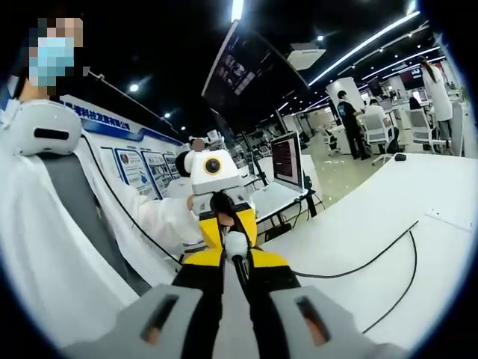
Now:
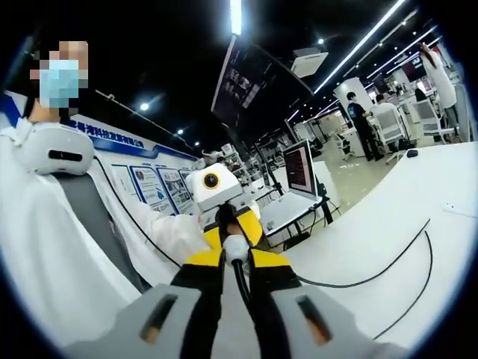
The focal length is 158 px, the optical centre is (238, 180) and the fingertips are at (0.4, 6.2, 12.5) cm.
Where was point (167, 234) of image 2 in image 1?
[154, 218]
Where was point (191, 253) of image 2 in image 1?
[180, 239]
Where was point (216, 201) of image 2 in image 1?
[212, 187]
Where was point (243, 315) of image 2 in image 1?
[240, 312]
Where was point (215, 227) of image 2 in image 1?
[213, 217]
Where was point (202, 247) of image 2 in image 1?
[191, 232]
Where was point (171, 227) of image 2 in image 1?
[158, 211]
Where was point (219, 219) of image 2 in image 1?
[214, 208]
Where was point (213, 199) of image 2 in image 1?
[210, 185]
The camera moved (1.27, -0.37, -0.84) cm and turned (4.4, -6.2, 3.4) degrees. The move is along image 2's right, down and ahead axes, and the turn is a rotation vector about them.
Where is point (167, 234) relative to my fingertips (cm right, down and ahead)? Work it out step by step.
In image 1: (154, 218)
Lens distortion: too large to triangulate
Depth by eye ≈ 31.7 cm
Right of the camera ≈ -16.2 cm
Down from the camera ≈ 12.2 cm
From the fingertips = (right, down, depth) − fingertips = (-16.2, 12.2, 31.7) − (0.4, 6.2, 12.5) = (-16.6, 6.0, 19.2) cm
Is that point where the fingertips would close? no
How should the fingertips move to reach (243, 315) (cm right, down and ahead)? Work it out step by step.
In image 1: (240, 312)
Lens distortion: too large to triangulate
Depth by eye ≈ 24.1 cm
Right of the camera ≈ 1.0 cm
Down from the camera ≈ 28.6 cm
From the fingertips = (right, down, depth) − fingertips = (1.0, 28.6, 24.1) − (0.4, 6.2, 12.5) = (0.6, 22.4, 11.6) cm
Is that point where the fingertips would close? no
